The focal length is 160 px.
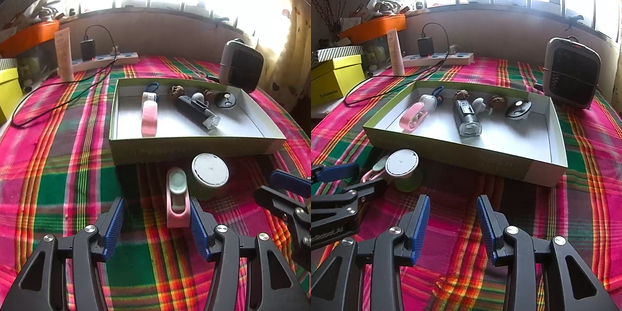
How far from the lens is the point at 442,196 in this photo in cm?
15.6

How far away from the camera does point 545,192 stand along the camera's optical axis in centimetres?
15.6

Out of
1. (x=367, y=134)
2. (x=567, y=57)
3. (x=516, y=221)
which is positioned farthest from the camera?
(x=567, y=57)

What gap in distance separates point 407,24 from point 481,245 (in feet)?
2.581

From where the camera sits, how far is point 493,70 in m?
0.400

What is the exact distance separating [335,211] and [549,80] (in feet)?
1.190

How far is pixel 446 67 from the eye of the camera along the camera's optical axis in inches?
16.53

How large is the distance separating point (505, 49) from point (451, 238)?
2.078 feet

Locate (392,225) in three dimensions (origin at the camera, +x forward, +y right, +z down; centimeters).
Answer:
(13.3, -6.9, 6.7)

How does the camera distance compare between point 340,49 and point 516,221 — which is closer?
point 516,221

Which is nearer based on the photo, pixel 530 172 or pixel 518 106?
pixel 530 172

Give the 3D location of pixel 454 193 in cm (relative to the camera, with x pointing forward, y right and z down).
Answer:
(15.8, -1.2, 3.8)

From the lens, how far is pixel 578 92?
0.245 metres

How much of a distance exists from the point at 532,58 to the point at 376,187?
64.4 cm

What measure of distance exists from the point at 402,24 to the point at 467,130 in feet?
2.044

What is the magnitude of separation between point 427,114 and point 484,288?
0.782ft

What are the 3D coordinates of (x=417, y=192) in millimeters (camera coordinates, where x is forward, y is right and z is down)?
(159, -50, 38)

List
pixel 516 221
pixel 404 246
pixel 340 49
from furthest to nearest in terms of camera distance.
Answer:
pixel 340 49 → pixel 516 221 → pixel 404 246

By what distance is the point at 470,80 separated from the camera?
0.342 meters

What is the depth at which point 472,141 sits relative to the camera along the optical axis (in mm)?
206

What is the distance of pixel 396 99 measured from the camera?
0.765 ft

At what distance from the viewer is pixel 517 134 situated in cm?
21.4
